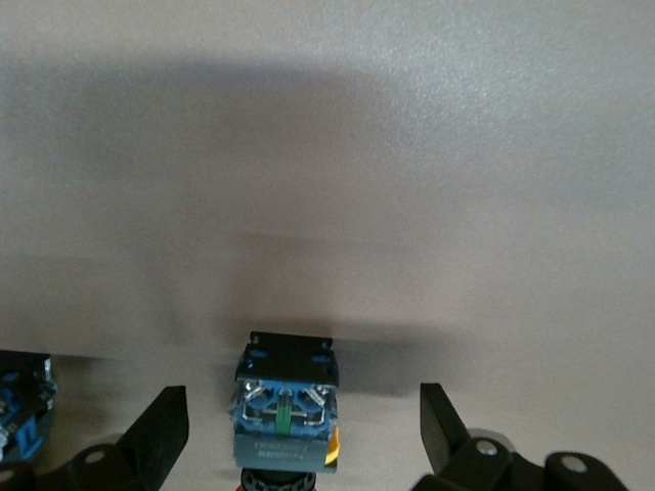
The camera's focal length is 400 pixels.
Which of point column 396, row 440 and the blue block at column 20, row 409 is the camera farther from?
point column 396, row 440
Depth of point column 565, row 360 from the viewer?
162 mm
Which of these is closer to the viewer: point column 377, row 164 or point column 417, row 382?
point column 377, row 164
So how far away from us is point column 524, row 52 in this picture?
122 mm
